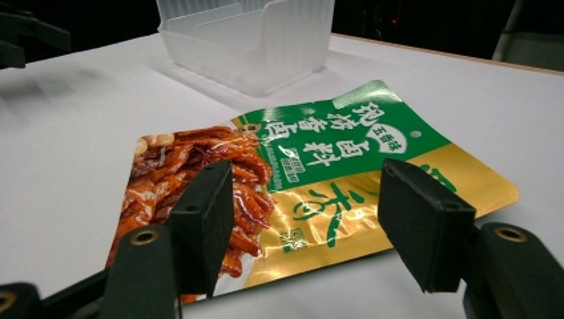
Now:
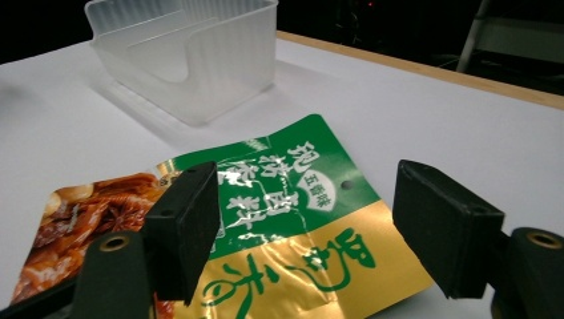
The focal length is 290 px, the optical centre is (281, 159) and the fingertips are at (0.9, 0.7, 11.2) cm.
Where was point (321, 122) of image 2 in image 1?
[383, 86]
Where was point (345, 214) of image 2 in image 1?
[418, 155]
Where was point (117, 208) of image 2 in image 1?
[202, 147]
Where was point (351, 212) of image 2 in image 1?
[425, 152]
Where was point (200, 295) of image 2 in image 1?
[291, 212]
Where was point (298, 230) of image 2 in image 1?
[374, 167]
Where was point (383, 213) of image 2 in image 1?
[456, 152]
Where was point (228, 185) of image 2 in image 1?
[301, 133]
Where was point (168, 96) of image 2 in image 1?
[235, 67]
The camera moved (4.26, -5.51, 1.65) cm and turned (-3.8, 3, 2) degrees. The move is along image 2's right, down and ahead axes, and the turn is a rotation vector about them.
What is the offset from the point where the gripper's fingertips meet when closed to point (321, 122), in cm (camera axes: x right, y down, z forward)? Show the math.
Match in image 1: (383, 86)
Lens distortion: small
With the camera's turn undone = (383, 86) rotated by (3.8, -3, -2) degrees = (365, 63)
Shift in y = 63 − 122 = -59 px
Pixels from centre = 63 − 159 = -96 px
Depth = (focal length × move down − pixels from centre × move ahead) / shift = (290 × (-5.51) − (-96) × 1.65) / (-59) = (-1597.9 − (-158.4)) / (-59) = -1439.5 / (-59) = 24.4 cm
Right of the camera = (x − centre x) × depth / focal length = (321 − 281) × 24.4 / 290 = 3.4 cm
Down from the camera = (y − centre y) × depth / focal length = (122 − 159) × 24.4 / 290 = -3.1 cm
From the fingertips = (right, down, depth) − fingertips = (3.4, -3.1, 24.4) − (0.9, 0.7, 11.2) = (2.5, -3.8, 13.2) cm
Between the fingers? no
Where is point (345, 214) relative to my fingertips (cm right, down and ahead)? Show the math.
Match in image 1: (418, 155)
Lens distortion: small
With the camera's turn undone = (418, 155) rotated by (3.8, -3, -2) degrees = (400, 132)
Shift in y = 132 − 214 = -82 px
Pixels from centre = 132 − 159 = -27 px
Depth = (focal length × move down − pixels from centre × move ahead) / shift = (290 × (-5.51) − (-27) × 1.65) / (-82) = (-1597.9 − (-44.55)) / (-82) = -1553.35 / (-82) = 18.9 cm
Right of the camera = (x − centre x) × depth / focal length = (345 − 281) × 18.9 / 290 = 4.2 cm
Down from the camera = (y − centre y) × depth / focal length = (214 − 159) × 18.9 / 290 = 3.6 cm
From the fingertips = (right, down, depth) − fingertips = (4.2, 3.6, 18.9) − (0.9, 0.7, 11.2) = (3.3, 2.9, 7.7) cm
Between the fingers? no
